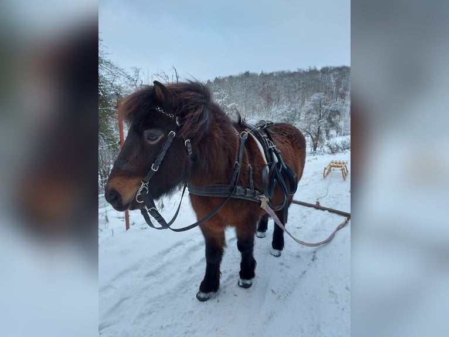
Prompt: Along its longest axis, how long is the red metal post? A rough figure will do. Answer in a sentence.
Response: It comes to about 4 ft.

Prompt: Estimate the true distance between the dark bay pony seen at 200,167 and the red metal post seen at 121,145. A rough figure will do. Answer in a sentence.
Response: It's about 4 ft.

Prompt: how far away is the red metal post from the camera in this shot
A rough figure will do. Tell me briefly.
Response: 7 ft or so.

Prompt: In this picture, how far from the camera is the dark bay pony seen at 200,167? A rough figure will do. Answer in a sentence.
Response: That's 4 ft.

